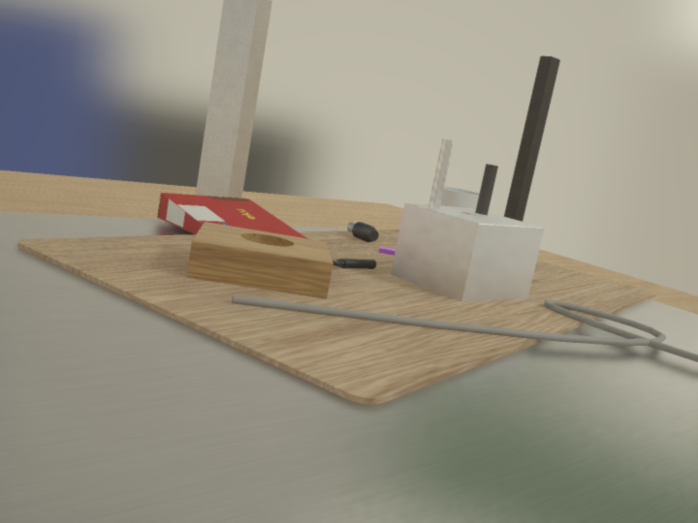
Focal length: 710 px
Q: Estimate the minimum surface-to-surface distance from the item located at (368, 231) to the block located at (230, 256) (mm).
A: 158 mm.
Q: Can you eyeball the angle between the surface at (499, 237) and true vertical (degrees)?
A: 0°.
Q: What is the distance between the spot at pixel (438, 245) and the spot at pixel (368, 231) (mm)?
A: 151 mm.
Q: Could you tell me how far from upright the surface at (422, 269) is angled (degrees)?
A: 0°.
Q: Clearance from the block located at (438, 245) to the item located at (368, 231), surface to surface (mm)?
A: 92 mm.
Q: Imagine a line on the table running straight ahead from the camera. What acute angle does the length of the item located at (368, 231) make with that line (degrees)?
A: 36°.
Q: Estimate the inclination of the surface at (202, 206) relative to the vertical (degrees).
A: 80°.
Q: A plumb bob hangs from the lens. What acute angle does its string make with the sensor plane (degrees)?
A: 11°.
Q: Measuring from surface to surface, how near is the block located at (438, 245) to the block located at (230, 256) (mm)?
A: 63 mm.
